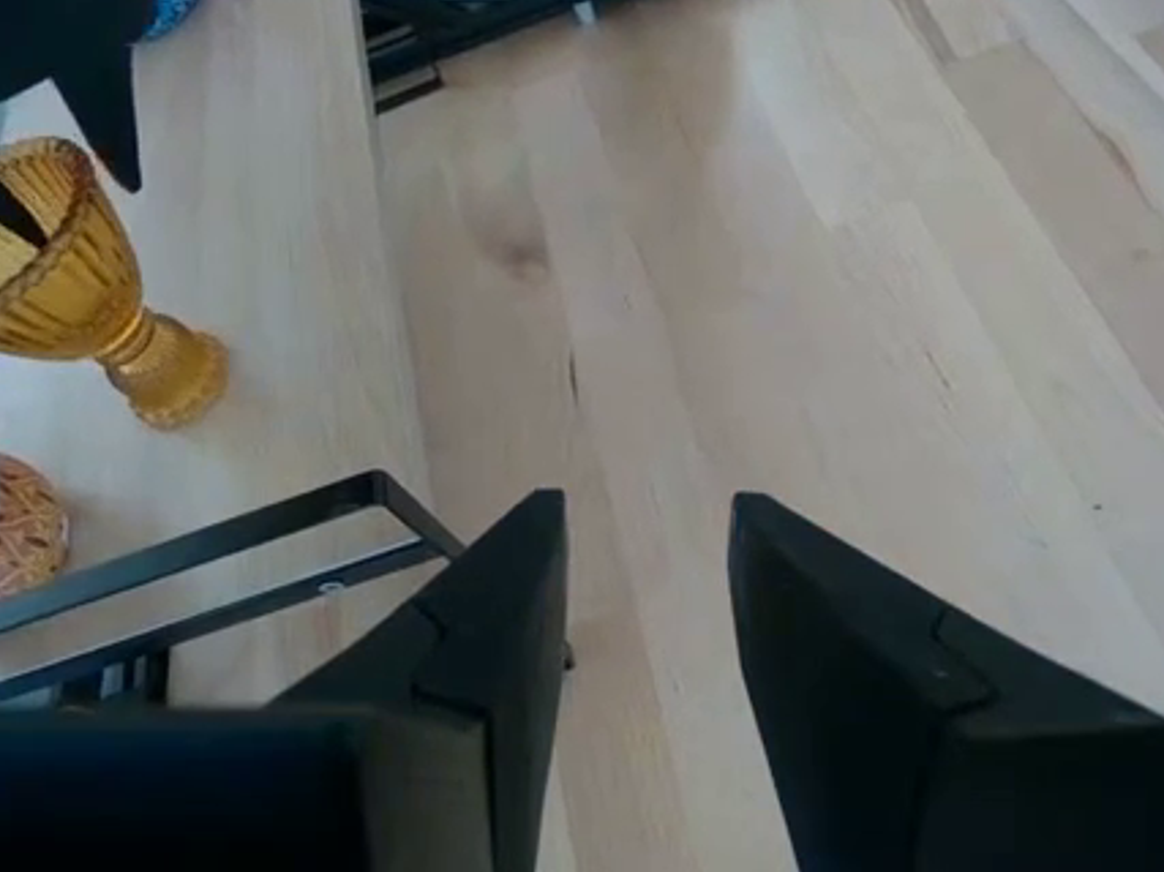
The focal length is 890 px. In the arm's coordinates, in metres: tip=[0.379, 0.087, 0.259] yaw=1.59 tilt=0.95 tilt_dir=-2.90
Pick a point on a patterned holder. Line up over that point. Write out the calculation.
Patterned holder: at (17, 557)
Where the gripper would land: (818, 797)
Gap right in the image ≈ -0.223 m
Gap up in the image ≈ 0.056 m
Image right, in the arm's axes = (cos(yaw), sin(yaw)) = (cos(1.59), sin(1.59)) = (-0.019, 1.000)
Image up, in the arm's axes = (-sin(yaw), cos(yaw)) = (-1.000, -0.019)
Move = gap right · image right + gap up · image up = -0.223 · (-0.019, 1.000) + 0.056 · (-1.000, -0.019) = (-0.052, -0.224) m
Target = tip + move = (0.379, 0.087) + (-0.052, -0.224) = (0.327, -0.137) m
Length of the move = √((-0.052)² + (-0.224)²) = 0.230 m
Already lined up (within 0.02 m)? 0.230 ≥ 0.02, so no
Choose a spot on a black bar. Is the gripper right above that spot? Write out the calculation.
Black bar: at (410, 551)
Where the gripper would land: (818, 797)
Gap right in the image ≈ -0.101 m
Gap up in the image ≈ 0.055 m
Image right, in the arm's axes = (cos(yaw), sin(yaw)) = (cos(1.59), sin(1.59)) = (-0.019, 1.000)
Image up, in the arm's axes = (-sin(yaw), cos(yaw)) = (-1.000, -0.019)
Move = gap right · image right + gap up · image up = -0.101 · (-0.019, 1.000) + 0.055 · (-1.000, -0.019) = (-0.053, -0.102) m
Target = tip + move = (0.379, 0.087) + (-0.053, -0.102) = (0.326, -0.015) m
Length of the move = √((-0.053)² + (-0.102)²) = 0.115 m
Lined up (within 0.02 m)? 0.115 ≥ 0.02, so no
